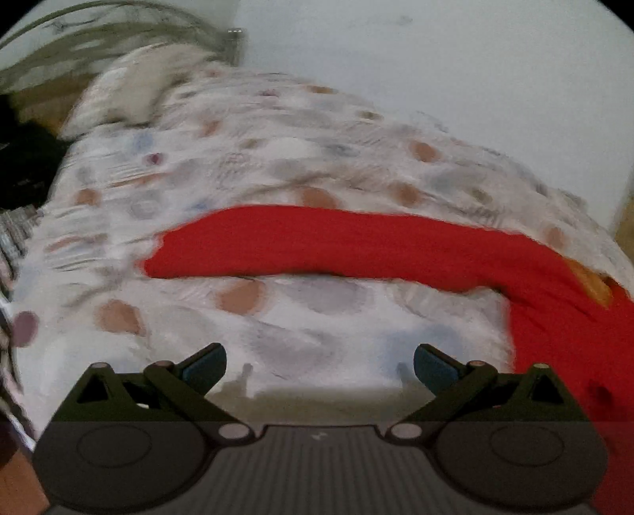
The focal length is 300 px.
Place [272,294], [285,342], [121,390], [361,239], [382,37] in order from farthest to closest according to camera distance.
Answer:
1. [382,37]
2. [361,239]
3. [272,294]
4. [285,342]
5. [121,390]

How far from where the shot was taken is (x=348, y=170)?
40.6cm

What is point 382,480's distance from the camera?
0.141 feet

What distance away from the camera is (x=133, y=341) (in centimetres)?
20.2

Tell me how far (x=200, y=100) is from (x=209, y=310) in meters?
0.526

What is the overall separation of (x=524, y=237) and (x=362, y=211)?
0.244 m

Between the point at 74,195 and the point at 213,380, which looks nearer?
the point at 213,380

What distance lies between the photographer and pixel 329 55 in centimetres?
119.2

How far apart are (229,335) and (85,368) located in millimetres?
127

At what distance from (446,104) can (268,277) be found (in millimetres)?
1326

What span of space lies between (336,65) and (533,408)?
1591 millimetres

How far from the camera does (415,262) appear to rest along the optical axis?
0.954ft

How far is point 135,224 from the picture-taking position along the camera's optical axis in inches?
13.47

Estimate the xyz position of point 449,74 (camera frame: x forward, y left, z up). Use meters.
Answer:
(1.031, -0.594, 0.927)

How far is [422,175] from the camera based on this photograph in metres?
0.454

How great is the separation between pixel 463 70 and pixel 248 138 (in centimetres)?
120.2

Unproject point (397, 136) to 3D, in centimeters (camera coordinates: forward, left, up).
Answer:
(49.9, -14.4, 26.3)

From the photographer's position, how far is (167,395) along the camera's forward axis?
0.238 ft

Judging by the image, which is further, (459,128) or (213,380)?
(459,128)

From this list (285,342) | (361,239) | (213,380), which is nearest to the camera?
(213,380)

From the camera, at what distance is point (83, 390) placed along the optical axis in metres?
0.064

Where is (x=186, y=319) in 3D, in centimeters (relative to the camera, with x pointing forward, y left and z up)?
(21.8, 10.9, -3.6)
